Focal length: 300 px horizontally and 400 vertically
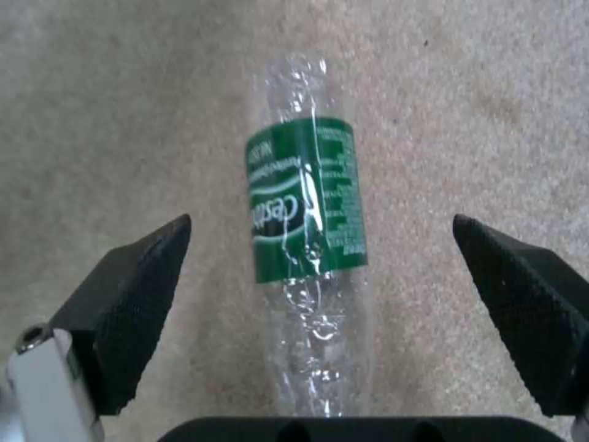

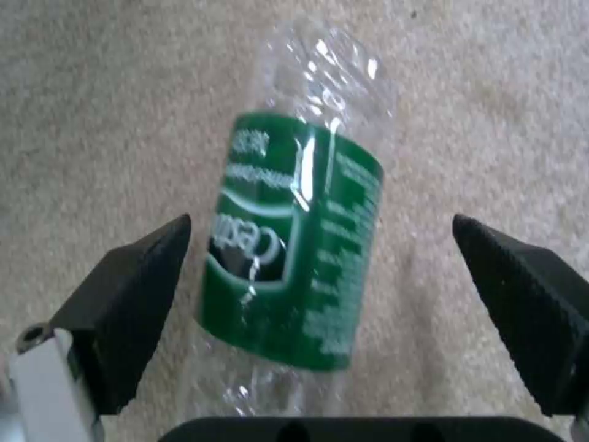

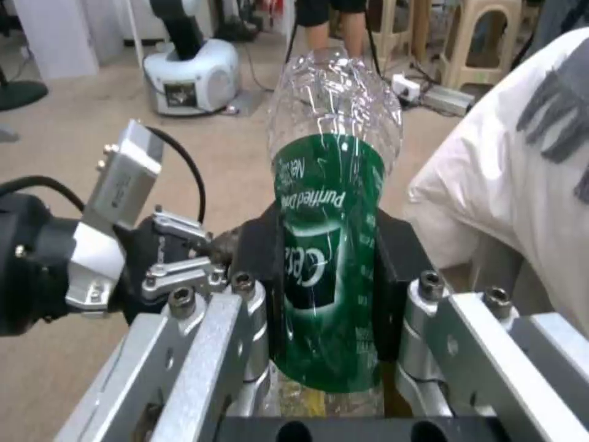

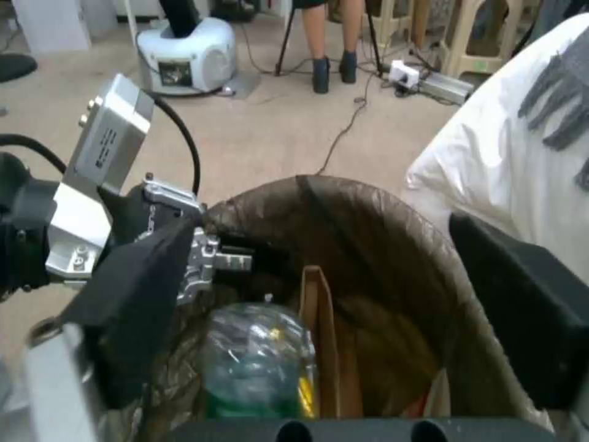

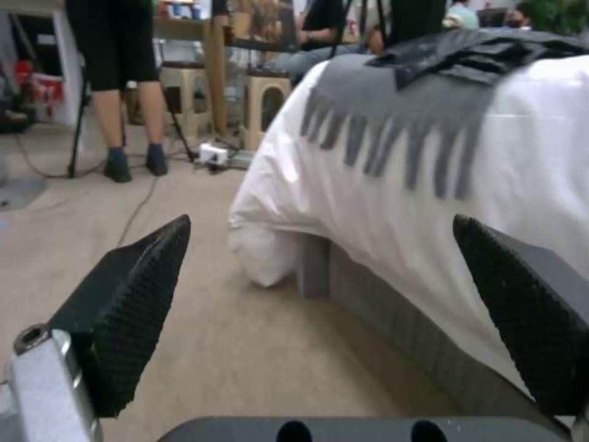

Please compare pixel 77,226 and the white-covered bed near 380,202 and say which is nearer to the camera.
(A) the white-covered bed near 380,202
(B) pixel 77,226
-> A
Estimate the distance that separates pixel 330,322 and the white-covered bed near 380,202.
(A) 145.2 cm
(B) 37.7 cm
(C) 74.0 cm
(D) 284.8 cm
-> B
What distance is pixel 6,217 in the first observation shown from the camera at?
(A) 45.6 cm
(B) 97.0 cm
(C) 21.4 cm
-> C
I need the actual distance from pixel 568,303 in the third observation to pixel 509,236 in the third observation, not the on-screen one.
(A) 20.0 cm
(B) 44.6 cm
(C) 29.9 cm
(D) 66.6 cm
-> A
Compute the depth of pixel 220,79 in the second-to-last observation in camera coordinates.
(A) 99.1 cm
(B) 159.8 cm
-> B
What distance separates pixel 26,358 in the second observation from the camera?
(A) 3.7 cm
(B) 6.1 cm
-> B
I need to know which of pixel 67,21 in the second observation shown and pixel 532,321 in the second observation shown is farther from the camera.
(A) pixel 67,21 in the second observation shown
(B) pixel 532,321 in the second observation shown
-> A
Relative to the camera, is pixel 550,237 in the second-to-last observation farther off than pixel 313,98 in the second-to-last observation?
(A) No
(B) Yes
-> A
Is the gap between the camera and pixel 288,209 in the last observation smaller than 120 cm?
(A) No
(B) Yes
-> B
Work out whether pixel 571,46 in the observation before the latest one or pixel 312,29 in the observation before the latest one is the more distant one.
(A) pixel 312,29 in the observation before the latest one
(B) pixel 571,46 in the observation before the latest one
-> A
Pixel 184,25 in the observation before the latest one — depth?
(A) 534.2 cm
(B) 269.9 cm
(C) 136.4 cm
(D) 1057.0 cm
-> C
